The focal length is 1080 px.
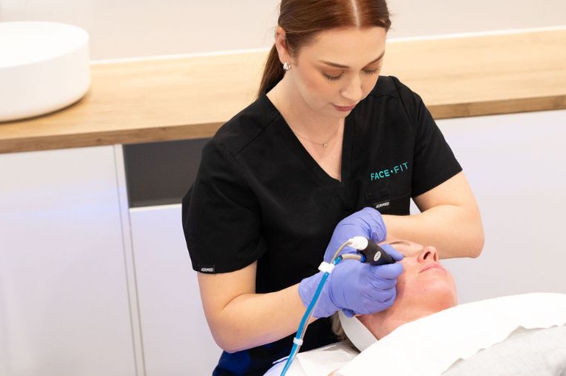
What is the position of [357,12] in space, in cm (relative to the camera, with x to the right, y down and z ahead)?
(11, -26, 161)

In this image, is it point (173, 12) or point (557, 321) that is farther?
point (173, 12)

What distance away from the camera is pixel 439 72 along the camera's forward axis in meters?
2.64

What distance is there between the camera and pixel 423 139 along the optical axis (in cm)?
189

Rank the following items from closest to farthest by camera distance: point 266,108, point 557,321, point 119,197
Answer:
point 557,321
point 266,108
point 119,197

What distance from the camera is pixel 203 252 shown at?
1682 mm

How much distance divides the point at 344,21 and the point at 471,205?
0.46m

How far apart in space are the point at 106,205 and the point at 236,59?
2.00 ft

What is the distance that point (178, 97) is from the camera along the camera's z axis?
2546mm

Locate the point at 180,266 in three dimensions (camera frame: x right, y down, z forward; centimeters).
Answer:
(-24, 18, 250)

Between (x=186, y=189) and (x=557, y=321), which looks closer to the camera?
(x=557, y=321)

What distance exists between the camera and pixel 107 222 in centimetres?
246

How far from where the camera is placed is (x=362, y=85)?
5.47 ft

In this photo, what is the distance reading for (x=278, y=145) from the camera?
1755mm

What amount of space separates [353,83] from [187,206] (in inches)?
13.0

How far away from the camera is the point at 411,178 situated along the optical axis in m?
1.89

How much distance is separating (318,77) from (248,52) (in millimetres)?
1254

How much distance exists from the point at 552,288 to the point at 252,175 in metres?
1.19

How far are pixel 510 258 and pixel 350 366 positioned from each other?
120cm

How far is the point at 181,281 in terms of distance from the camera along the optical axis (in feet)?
8.24

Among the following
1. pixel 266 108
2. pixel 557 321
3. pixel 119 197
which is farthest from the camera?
pixel 119 197

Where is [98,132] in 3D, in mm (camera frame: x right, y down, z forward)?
(-399, -120, 2357)

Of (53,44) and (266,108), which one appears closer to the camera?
(266,108)
